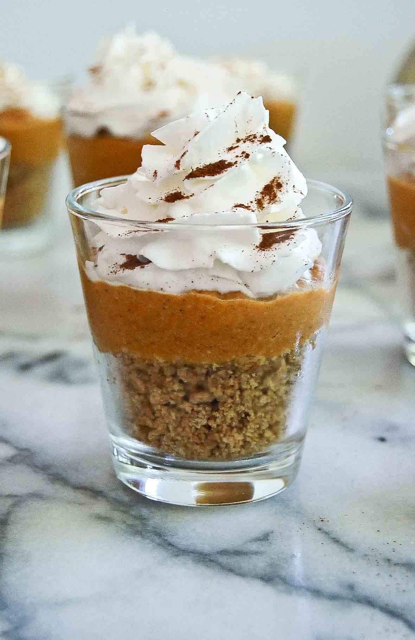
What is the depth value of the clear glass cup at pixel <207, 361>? approximately 0.264 m
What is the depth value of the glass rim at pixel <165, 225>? approximately 0.255 m
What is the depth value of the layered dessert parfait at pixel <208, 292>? approximately 0.260 m
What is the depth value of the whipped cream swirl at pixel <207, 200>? approximately 0.269 m
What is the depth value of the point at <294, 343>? approximately 0.271 m
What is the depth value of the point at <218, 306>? approximately 0.260 m
